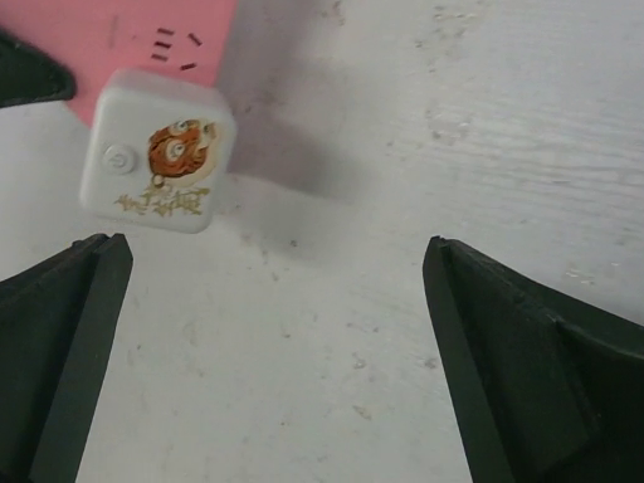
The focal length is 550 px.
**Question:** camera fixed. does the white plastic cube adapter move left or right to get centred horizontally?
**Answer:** right

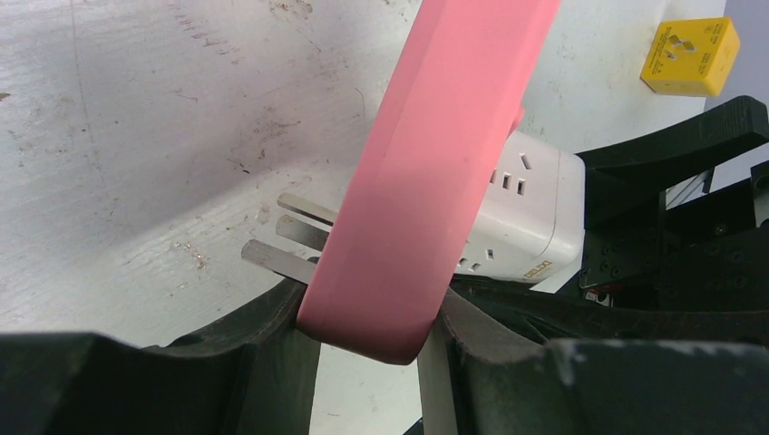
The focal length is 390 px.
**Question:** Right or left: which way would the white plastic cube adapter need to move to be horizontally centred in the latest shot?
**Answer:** left

